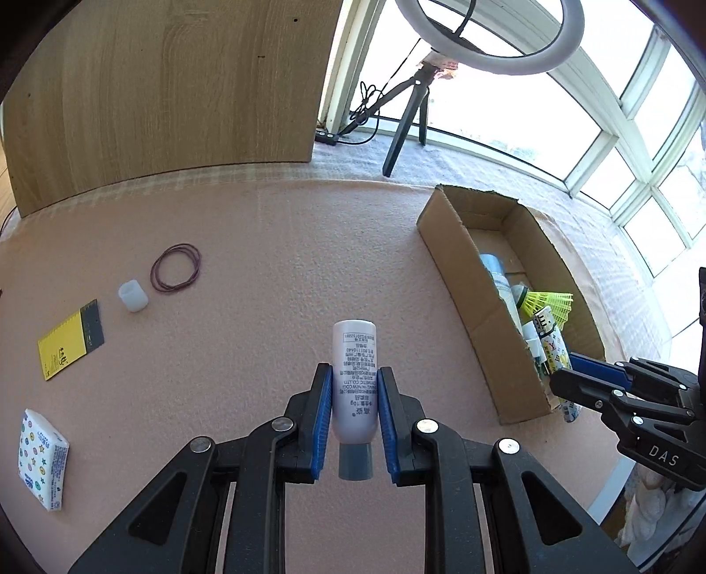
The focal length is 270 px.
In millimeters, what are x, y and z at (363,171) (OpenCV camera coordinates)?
(13, -190, 366)

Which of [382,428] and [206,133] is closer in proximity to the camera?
[382,428]

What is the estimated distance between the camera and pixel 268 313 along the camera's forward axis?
0.219 metres

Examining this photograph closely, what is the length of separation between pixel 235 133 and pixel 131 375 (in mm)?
303

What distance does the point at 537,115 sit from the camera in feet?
1.576

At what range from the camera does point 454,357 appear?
241 millimetres

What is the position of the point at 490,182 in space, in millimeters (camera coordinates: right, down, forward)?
(292, -254, 489)

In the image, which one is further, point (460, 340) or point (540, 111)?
point (540, 111)

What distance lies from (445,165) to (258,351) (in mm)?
466

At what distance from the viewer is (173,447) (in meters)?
0.142

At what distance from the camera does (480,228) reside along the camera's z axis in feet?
1.163

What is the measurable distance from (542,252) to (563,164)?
711 mm

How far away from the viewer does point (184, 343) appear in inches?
7.28

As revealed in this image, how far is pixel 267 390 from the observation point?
187mm

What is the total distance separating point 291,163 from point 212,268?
7.97 inches

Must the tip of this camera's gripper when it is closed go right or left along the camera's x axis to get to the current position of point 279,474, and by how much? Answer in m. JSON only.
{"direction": "left", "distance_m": 0.021}

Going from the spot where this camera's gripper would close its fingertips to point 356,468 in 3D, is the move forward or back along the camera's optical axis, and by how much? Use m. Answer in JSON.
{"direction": "back", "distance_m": 0.032}

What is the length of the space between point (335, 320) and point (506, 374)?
0.525 ft

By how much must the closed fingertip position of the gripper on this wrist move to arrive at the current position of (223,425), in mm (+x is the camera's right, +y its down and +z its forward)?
(-94, 54, 33)

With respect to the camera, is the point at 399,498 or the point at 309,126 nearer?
the point at 399,498

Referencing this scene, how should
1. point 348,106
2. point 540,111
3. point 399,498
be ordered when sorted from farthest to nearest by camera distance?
point 540,111, point 348,106, point 399,498

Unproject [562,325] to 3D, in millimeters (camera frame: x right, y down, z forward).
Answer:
(231, 27, 236)

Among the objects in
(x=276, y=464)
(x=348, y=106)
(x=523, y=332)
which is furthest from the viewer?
(x=348, y=106)

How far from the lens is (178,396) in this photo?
164 millimetres

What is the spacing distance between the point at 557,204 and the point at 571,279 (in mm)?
523

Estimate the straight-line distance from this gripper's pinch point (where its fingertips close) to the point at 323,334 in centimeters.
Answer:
9.5

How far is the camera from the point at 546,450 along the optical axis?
20.7cm
